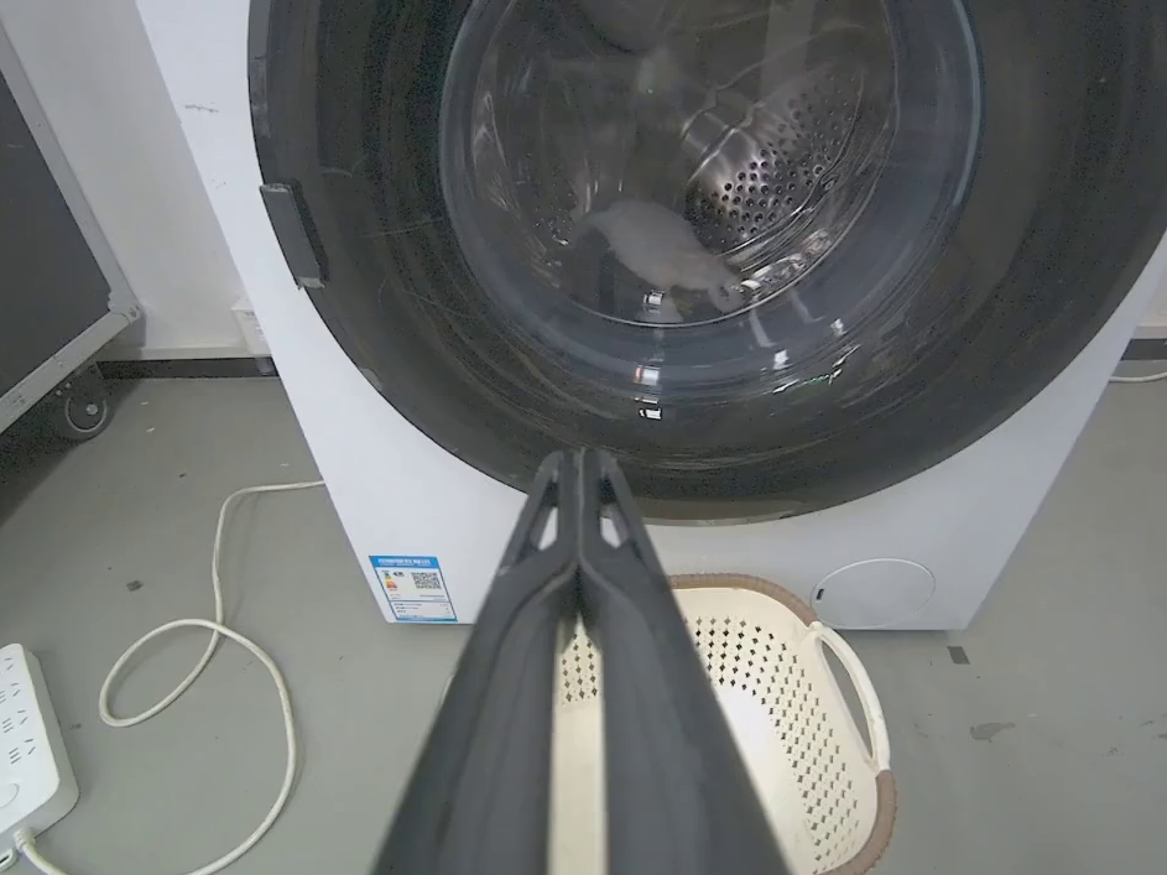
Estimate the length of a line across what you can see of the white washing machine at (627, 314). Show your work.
True size ≈ 60.3 cm
Edge pixels: (258, 314), (1140, 314)
Size in the image = 1140 − 258 = 882 px
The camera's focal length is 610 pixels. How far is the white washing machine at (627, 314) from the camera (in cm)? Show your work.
Depth = focal length × true size / size in the image = 610 × 60.3 / 882 = 41.7 cm
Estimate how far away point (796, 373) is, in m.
0.42
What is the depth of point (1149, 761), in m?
0.52
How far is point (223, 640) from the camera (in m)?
0.70
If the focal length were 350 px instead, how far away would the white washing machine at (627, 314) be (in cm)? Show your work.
Depth = focal length × true size / size in the image = 350 × 60.3 / 882 = 23.9 cm
